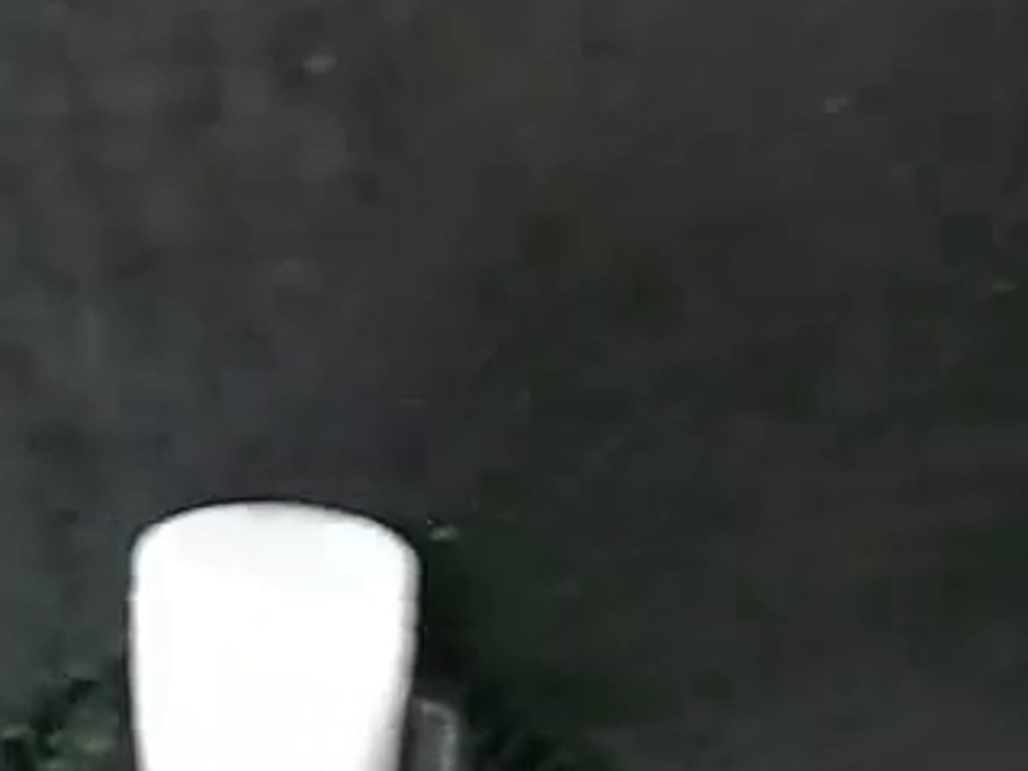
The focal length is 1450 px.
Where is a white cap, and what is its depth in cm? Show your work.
Pixel: (271, 653)
Edge pixels: (133, 689), (409, 689)
Size in the image = 409 - 133 = 276 px
Physical size ≈ 2.2 cm
Distance = focal length × physical size / size in the image = 1450 × 2.2 / 276 = 11.6 cm
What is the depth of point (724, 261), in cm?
9.9
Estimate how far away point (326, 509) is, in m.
0.111
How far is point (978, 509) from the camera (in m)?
0.107
